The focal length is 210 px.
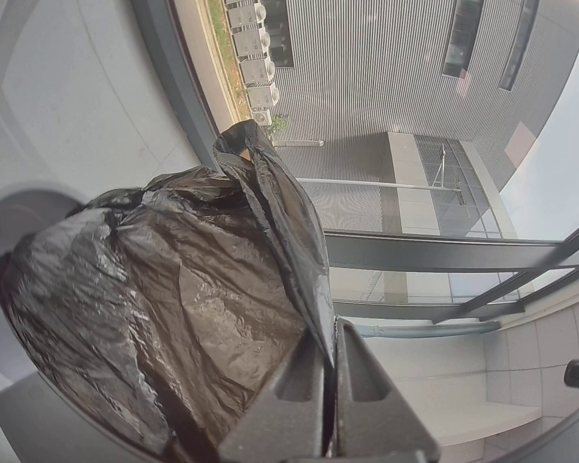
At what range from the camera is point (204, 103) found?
1.921 feet

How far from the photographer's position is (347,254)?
3.270ft

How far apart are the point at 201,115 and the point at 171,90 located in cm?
12.7

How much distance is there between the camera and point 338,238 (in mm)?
999

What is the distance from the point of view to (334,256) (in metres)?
1.010

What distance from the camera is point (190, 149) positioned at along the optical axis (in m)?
0.646

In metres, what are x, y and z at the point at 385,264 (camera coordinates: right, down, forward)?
(0.461, 0.170, 0.957)

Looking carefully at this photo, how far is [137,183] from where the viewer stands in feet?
1.583

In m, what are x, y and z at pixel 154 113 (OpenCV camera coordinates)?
(-0.379, -0.308, 0.478)

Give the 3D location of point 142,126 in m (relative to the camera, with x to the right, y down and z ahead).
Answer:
(-0.389, -0.258, 0.454)

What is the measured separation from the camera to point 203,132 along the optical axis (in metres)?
0.622

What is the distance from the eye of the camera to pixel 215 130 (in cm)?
66.9

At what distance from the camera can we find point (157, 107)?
0.481 metres
